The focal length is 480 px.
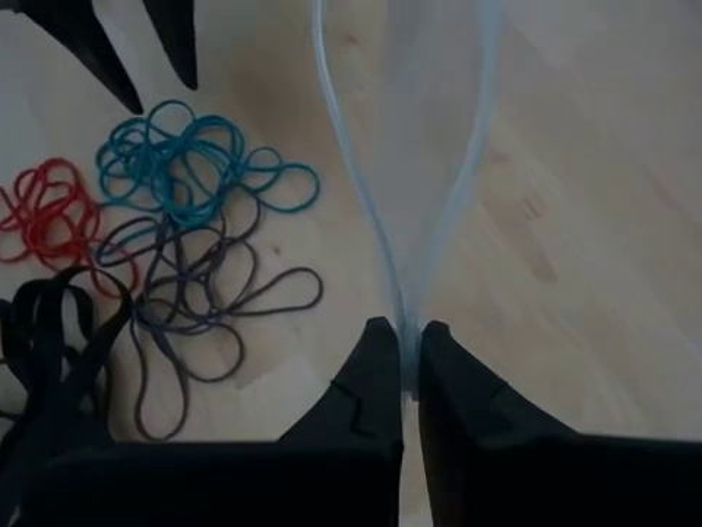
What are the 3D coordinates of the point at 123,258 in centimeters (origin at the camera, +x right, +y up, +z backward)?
(-14.1, 0.3, -29.4)

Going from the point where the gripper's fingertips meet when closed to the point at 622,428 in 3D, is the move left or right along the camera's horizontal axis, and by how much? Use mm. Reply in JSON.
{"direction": "right", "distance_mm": 122}

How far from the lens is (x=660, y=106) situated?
27.0 cm

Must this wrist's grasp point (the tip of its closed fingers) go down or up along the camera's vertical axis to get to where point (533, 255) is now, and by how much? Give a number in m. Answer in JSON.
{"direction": "up", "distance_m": 0.023}

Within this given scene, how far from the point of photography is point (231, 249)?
0.286m

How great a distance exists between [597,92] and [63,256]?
0.343 meters

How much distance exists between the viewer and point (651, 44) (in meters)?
0.281

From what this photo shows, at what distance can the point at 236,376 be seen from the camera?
0.869 feet

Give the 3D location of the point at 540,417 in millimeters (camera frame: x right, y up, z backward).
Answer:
(25, -21, -63)

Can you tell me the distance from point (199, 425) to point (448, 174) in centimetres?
19.9

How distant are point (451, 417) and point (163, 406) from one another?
0.791ft

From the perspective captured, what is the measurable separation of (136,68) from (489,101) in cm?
24.3

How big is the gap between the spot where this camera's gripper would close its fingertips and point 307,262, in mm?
173

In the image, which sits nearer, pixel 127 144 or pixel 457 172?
pixel 457 172

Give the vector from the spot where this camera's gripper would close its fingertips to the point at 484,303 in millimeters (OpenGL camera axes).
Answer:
(61, -3, -146)

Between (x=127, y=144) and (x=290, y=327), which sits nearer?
(x=290, y=327)

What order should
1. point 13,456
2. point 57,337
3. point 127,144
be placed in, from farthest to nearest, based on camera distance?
point 127,144 → point 57,337 → point 13,456

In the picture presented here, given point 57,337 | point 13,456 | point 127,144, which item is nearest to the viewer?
point 13,456

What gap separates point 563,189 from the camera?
0.265 metres

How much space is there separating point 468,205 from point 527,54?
10.6 cm

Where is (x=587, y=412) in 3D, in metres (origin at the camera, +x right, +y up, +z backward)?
(0.117, -0.074, -0.234)

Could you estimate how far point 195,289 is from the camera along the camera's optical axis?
282 millimetres

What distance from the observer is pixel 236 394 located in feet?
0.860

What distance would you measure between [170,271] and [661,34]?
12.92 inches

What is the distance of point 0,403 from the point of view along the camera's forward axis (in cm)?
27.9

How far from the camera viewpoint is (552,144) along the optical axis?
0.897 ft

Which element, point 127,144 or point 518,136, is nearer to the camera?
point 518,136
